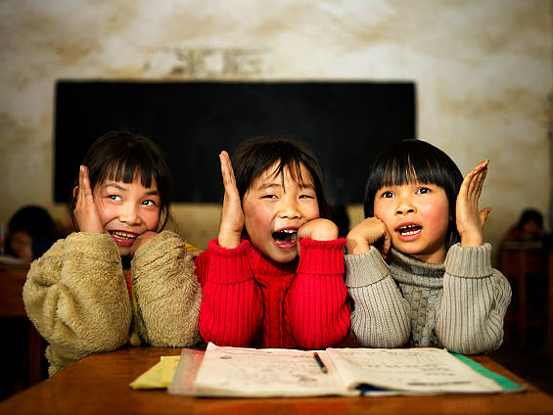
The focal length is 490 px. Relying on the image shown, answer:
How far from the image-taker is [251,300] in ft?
3.51

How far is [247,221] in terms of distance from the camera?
1251 mm

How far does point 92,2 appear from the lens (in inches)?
212

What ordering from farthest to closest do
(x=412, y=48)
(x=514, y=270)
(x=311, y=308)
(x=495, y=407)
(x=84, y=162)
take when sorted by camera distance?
(x=412, y=48)
(x=514, y=270)
(x=84, y=162)
(x=311, y=308)
(x=495, y=407)

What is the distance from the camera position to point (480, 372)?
0.76 m

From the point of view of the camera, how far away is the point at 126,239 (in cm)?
132

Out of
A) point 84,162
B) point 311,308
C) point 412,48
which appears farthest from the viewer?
point 412,48

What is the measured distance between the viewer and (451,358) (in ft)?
2.76

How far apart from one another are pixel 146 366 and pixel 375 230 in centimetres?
59

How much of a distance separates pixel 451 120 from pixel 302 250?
4.76 metres

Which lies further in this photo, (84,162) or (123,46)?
(123,46)

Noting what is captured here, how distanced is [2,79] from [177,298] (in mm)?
5380

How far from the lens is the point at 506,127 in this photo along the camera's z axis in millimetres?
5370

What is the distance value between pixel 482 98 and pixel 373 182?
4668mm

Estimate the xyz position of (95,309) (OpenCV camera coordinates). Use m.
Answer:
(-0.37, 0.21, 0.99)

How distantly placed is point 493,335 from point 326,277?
0.36 meters

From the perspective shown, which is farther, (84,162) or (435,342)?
(84,162)

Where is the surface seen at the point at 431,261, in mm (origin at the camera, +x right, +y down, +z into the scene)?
(395, 139, 1248)

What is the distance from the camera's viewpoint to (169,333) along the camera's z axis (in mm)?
1057

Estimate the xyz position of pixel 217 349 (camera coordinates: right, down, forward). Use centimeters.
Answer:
(-11, 26, 89)

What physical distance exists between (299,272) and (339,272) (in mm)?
89

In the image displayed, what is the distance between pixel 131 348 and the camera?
1.04 meters

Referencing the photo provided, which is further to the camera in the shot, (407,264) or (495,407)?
(407,264)
